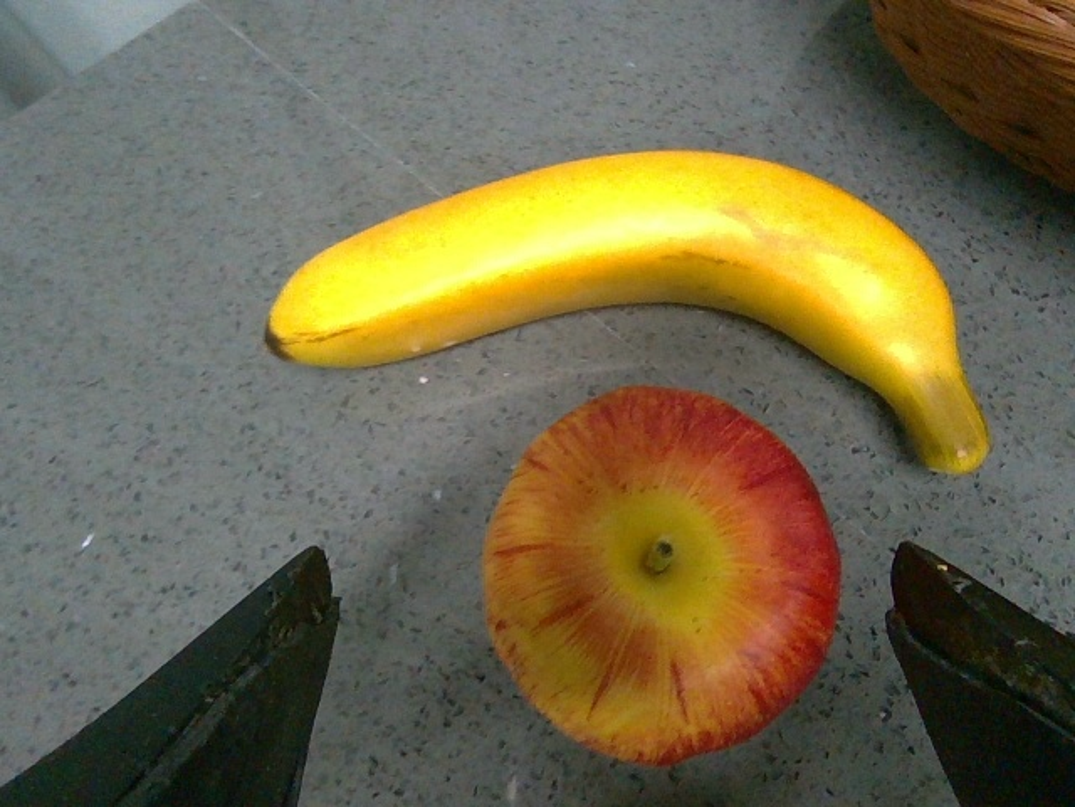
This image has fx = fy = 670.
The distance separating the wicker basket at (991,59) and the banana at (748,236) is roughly 2.9 in.
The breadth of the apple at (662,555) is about 2.4 in.
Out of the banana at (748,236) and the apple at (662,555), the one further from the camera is the banana.
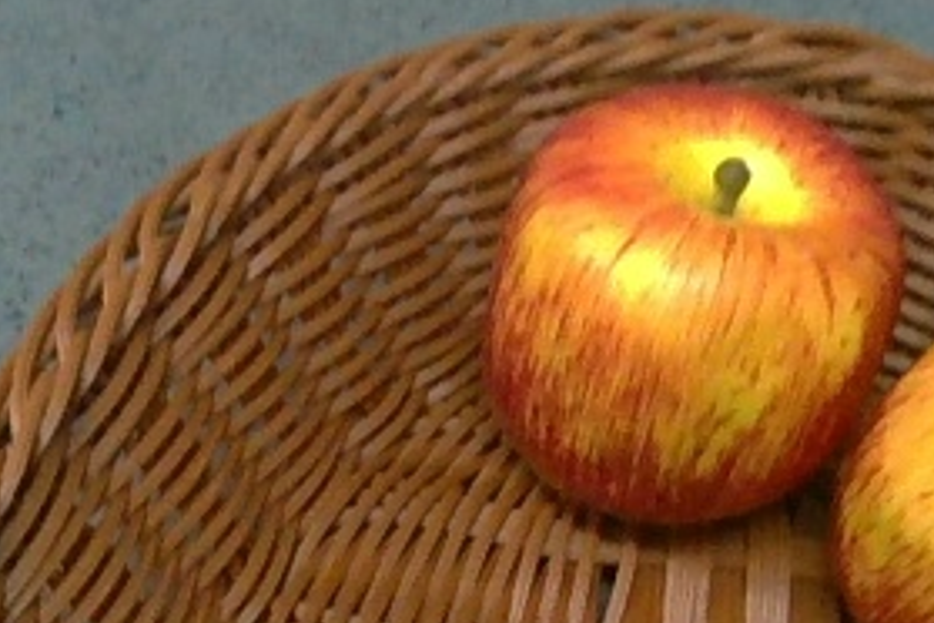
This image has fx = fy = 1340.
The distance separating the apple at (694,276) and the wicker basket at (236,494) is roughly 3.4 in.
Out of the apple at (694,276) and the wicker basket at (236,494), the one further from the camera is the wicker basket.
